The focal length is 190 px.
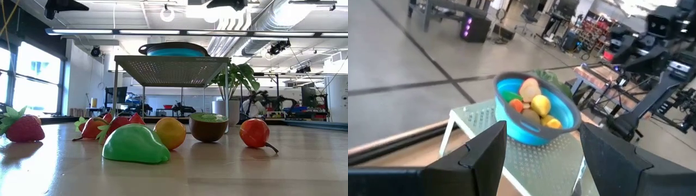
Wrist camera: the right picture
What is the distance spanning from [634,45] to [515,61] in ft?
11.29

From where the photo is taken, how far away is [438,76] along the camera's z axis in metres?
2.25

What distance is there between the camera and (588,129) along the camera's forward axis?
0.308 feet

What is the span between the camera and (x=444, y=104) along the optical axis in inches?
73.98

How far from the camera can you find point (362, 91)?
1.60 meters

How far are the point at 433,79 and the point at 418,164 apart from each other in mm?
1950

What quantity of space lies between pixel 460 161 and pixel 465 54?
127.24 inches

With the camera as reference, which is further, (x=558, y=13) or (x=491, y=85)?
(x=558, y=13)

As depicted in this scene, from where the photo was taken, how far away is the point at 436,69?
7.717ft

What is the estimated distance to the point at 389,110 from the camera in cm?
154.2

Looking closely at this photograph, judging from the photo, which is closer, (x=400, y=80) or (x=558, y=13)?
(x=400, y=80)

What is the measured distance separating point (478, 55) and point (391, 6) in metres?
1.87

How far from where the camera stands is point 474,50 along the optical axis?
10.962ft

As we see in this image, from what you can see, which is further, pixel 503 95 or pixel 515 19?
pixel 515 19

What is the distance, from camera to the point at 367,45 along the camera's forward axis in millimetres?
2170

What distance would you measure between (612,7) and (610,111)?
2.75m

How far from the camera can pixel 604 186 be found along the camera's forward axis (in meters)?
0.08

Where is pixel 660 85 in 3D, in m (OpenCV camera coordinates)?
(0.491, -0.045, 0.641)

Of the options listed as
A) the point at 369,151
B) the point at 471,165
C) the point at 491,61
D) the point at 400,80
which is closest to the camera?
the point at 471,165

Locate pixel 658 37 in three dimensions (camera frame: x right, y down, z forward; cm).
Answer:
(27.8, -12.3, 36.8)

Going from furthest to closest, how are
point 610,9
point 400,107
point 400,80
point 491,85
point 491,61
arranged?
point 610,9 → point 491,61 → point 491,85 → point 400,80 → point 400,107

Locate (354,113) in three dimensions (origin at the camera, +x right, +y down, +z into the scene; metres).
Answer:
(-1.250, 0.120, 1.395)

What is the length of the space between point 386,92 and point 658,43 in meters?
2.01
